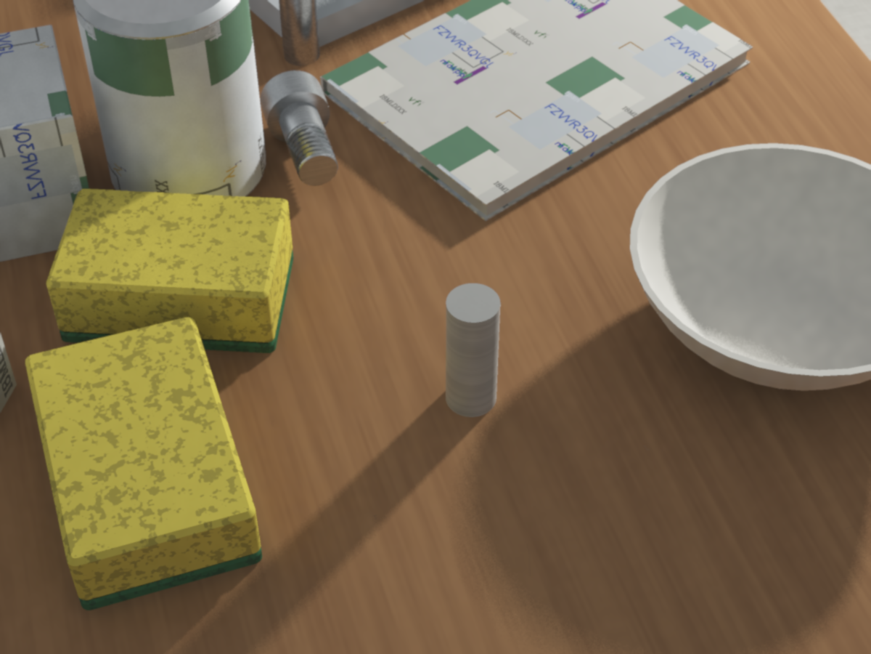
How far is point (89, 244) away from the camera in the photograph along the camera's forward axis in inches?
25.16

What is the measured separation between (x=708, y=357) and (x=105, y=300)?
0.249 m

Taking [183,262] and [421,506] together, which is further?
[183,262]

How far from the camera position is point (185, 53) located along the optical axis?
63.2 centimetres

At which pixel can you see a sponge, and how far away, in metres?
[141, 463], 0.566 metres

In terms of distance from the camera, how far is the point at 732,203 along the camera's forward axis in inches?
26.69

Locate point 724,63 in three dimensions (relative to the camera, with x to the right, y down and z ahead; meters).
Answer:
(0.147, -0.134, 0.765)

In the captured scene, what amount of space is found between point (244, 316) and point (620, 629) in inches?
7.94

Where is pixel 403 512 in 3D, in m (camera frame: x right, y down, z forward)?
(-0.012, 0.072, 0.589)

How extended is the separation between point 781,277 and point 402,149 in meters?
0.193

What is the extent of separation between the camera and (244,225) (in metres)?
0.647

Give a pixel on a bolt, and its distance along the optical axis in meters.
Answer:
(300,123), 0.711 meters

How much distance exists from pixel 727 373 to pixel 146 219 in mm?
257

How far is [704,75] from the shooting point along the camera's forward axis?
2.489 ft

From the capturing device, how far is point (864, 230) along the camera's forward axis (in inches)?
26.27

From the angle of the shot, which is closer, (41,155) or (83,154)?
(41,155)

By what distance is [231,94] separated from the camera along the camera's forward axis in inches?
26.05

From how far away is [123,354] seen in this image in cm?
60.3

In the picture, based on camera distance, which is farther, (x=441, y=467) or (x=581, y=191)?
(x=581, y=191)
